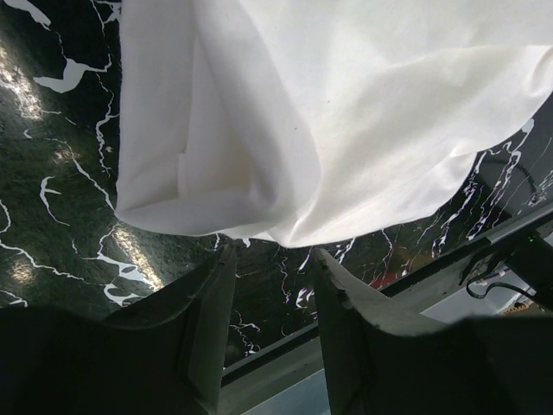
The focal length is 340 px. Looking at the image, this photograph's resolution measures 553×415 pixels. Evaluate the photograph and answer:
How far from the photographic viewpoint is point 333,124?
0.150m

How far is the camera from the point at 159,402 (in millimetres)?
66

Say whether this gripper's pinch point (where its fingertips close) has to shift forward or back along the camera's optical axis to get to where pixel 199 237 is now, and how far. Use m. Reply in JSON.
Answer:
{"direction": "forward", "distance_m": 0.047}

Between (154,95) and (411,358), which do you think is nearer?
(411,358)

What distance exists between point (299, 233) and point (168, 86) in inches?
3.52

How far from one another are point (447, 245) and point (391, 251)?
106 millimetres

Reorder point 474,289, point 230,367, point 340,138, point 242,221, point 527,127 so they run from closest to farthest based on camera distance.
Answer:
point 242,221
point 340,138
point 527,127
point 230,367
point 474,289

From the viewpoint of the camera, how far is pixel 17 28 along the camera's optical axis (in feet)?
0.328

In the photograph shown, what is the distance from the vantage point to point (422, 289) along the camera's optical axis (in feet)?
1.488

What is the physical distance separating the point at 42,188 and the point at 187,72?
0.247ft

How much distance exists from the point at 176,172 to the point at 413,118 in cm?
10.9

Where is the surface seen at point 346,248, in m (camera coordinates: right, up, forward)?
(0.059, -0.032, 0.285)

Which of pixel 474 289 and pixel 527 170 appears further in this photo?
pixel 474 289

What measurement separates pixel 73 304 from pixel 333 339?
0.156 m

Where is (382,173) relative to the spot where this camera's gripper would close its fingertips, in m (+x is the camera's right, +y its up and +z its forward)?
(0.052, 0.037, 0.013)

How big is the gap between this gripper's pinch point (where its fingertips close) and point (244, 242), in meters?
0.071

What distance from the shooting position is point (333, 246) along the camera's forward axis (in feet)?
0.900

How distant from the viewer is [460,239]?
1.316ft

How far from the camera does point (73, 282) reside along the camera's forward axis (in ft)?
0.573

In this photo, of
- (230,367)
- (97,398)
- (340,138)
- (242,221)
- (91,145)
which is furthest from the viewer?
(230,367)

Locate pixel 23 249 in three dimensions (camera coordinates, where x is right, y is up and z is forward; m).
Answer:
(-0.114, -0.017, 0.149)

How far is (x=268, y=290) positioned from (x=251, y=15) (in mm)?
215

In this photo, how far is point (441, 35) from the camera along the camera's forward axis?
0.410 ft

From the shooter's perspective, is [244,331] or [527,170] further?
[527,170]

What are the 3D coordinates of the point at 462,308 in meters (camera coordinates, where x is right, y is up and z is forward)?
(0.360, -0.190, 0.651)

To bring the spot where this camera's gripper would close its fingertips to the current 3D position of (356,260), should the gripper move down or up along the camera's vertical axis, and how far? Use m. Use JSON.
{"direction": "down", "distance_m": 0.027}

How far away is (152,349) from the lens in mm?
55
